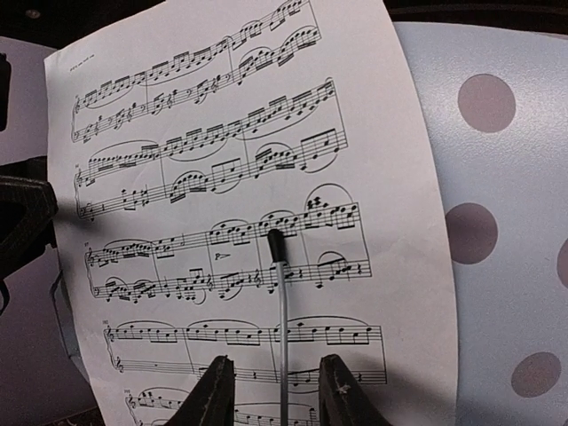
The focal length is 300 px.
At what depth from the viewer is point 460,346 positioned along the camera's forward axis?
86 millimetres

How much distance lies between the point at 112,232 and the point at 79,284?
0.161 ft

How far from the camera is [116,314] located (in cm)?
14.9

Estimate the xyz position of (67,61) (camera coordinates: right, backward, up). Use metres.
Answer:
(-0.140, -0.154, 0.102)

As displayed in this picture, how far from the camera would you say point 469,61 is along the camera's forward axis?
0.077 metres

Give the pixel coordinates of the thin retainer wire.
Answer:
(281, 303)

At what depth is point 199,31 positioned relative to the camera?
12.8 centimetres

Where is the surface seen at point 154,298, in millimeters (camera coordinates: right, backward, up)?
(-61, -140, -42)

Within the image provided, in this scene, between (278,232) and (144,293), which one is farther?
(144,293)

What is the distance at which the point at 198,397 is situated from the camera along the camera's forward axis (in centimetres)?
6.7

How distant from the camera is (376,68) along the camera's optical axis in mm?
93

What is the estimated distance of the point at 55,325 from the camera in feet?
1.948

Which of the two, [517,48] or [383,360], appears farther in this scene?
[383,360]

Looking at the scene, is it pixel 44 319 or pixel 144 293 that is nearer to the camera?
pixel 144 293

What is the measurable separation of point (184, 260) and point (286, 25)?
0.366ft

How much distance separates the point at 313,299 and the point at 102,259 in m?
0.117

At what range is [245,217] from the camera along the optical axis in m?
0.122

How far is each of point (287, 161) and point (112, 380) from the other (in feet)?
0.554
